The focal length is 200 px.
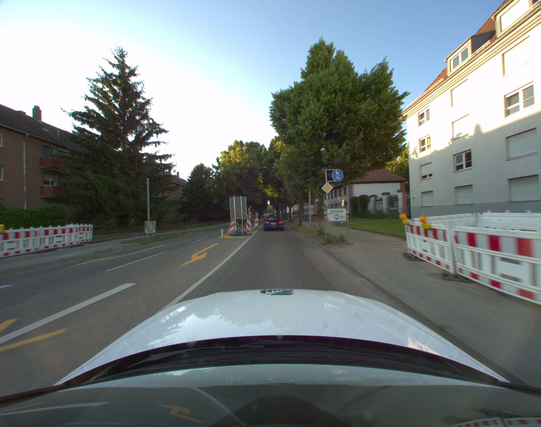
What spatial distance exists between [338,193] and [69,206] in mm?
43695

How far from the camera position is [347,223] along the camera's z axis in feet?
67.6

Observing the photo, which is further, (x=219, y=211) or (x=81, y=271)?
(x=219, y=211)

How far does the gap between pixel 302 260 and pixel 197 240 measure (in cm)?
794

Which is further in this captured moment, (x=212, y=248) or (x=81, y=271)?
(x=212, y=248)

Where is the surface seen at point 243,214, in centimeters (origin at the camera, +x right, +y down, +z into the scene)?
(-243, 15, 1577)

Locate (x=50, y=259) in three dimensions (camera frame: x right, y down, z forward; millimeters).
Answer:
(-7938, 1649, 7173)

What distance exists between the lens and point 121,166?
19.7 metres

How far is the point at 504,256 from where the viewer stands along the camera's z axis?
3.14 meters

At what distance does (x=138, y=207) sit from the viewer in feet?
62.8

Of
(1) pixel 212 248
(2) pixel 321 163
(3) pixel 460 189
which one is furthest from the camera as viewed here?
(3) pixel 460 189

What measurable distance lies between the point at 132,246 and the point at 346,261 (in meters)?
10.8

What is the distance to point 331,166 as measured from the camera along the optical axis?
10.5 metres

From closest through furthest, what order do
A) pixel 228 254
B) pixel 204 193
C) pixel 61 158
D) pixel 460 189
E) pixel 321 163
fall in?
pixel 228 254
pixel 321 163
pixel 460 189
pixel 61 158
pixel 204 193

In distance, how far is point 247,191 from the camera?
103 feet

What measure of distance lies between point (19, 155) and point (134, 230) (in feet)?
41.6

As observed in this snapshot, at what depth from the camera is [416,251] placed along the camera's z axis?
568cm

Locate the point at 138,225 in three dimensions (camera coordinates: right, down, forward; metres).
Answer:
(-12.78, 1.26, 19.05)

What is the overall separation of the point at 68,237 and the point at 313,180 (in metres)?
13.0

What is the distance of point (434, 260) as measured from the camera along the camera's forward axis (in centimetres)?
478

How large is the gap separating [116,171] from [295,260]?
1937 cm

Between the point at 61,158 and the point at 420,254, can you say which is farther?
the point at 61,158

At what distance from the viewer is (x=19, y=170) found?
57.9ft
